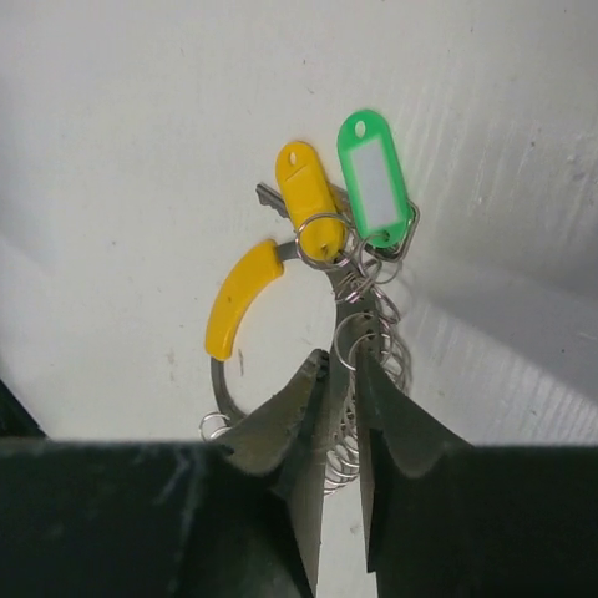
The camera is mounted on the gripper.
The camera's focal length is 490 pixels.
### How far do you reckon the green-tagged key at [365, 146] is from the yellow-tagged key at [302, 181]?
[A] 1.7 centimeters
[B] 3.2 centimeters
[B] 3.2 centimeters

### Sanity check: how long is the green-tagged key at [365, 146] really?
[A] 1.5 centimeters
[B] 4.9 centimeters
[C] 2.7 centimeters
[B] 4.9 centimeters

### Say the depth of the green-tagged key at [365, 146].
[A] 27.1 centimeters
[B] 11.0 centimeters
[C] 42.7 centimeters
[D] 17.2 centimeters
[D] 17.2 centimeters

